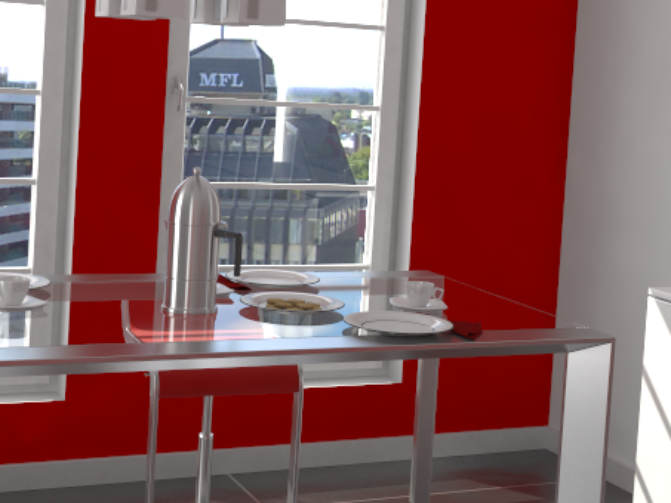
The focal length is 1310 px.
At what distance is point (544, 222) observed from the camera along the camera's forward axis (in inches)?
208

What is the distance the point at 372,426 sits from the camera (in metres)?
5.11

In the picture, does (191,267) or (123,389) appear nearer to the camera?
(191,267)

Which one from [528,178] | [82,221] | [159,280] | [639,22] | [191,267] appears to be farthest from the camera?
[528,178]

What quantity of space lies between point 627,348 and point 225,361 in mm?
2915

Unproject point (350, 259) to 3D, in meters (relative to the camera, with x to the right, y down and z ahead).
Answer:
(0.06, 0.03, 5.10)

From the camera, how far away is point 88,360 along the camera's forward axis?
2198 mm

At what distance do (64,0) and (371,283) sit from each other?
195cm

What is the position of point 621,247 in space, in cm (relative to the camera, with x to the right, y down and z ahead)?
(108, -2, 497)

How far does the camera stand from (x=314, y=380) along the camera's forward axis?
16.7ft

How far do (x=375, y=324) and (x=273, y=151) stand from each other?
2.38m

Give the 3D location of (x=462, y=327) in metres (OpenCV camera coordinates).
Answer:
(0.25, 0.15, 2.63)

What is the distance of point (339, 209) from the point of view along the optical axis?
199 inches

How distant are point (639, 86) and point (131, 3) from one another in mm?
2878

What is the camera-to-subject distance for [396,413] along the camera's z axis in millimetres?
5141

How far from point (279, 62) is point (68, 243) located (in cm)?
102

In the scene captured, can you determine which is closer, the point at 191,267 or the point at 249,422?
the point at 191,267

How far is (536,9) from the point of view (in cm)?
512

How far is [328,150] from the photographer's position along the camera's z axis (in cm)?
499

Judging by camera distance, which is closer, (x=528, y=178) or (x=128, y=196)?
(x=128, y=196)

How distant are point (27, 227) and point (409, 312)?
226cm

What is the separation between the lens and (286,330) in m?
2.51

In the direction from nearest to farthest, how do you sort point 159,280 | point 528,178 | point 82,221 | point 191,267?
point 191,267 → point 159,280 → point 82,221 → point 528,178
